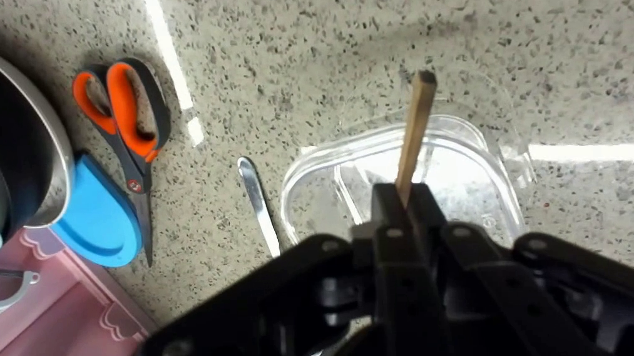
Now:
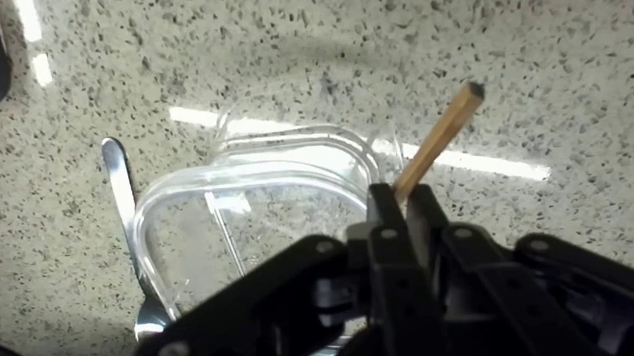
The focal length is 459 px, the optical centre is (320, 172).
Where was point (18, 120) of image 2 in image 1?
[178, 155]
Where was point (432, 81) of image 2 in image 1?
[499, 51]
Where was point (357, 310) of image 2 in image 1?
on the gripper
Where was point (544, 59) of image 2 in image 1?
[606, 4]
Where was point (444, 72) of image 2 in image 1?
[508, 41]
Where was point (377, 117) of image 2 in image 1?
[455, 95]
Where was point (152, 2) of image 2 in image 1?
[258, 41]
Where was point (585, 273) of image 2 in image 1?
on the gripper
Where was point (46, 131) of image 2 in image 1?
[198, 160]
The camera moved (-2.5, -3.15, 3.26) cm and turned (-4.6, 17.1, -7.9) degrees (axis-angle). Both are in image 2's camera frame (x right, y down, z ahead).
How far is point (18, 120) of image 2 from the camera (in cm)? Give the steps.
In image 1: (178, 155)
Lens distortion: small
Corrected for the turn = (178, 155) rotated by (4.6, -17.1, 7.9) degrees = (13, 79)
Disparity in y = 79 - 120 = -41 px
Pixels from centre = 79 - 172 = -93 px
Depth = (focal length * move down - pixels from centre * move ahead) / disparity = (459 * (-3.15) - (-93) * 3.26) / (-41) = (-1445.85 - (-303.18)) / (-41) = -1142.67 / (-41) = 27.9 cm
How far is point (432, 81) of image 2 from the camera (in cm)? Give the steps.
In image 1: (499, 51)
Lens distortion: small
Corrected for the turn = (499, 51) rotated by (4.6, -17.1, 7.9) degrees = (373, 36)
Disparity in x = 373 - 432 = -59 px
Pixels from centre = 373 - 320 = 53 px
Depth = (focal length * move right - pixels from centre * move ahead) / disparity = (459 * (-2.5) - 53 * 3.26) / (-59) = (-1147.5 - 172.78) / (-59) = -1320.28 / (-59) = 22.4 cm
